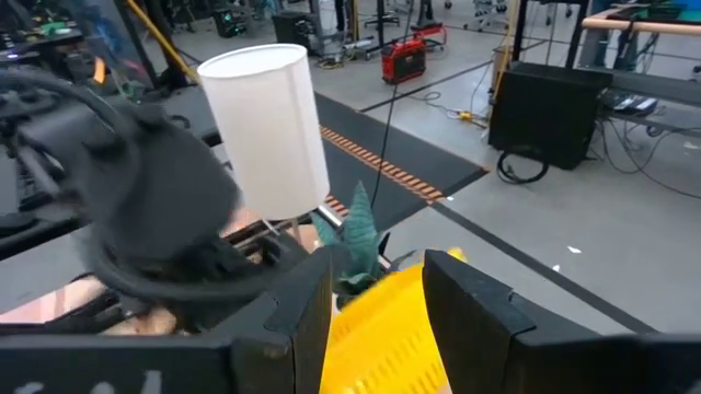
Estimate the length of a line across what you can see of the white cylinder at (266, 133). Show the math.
True size ≈ 14.3 cm
Opposite edges: (224, 141), (318, 124)
Apparent size = sqrt((318 - 224)^2 + (141 - 124)^2) = 96 px
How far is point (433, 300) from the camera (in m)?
0.097
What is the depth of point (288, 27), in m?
4.603
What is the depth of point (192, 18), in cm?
486.2
